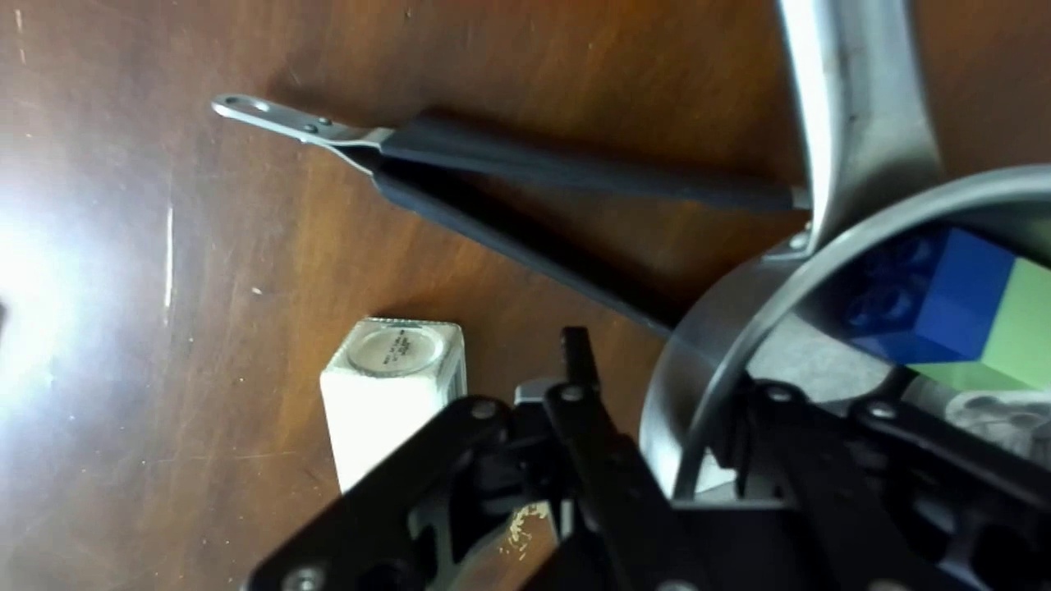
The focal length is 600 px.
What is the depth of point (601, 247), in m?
0.21
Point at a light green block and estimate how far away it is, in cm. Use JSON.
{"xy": [1027, 328], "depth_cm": 16.4}
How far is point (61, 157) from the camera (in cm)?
21.3
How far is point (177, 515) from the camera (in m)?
0.30
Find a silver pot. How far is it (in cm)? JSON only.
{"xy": [699, 353], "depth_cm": 15.4}
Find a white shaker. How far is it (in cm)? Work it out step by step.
Location: (394, 403)
Opposite edges: (328, 426), (454, 323)
Size in pixels = sqrt((454 - 328)**2 + (426 - 323)**2) = 163 px
Physical size ~ 5.6 cm
Depth = focal length * physical size / size in pixels = 600 * 5.6 / 163 = 20.6 cm
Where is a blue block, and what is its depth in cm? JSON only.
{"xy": [961, 295], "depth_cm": 16.6}
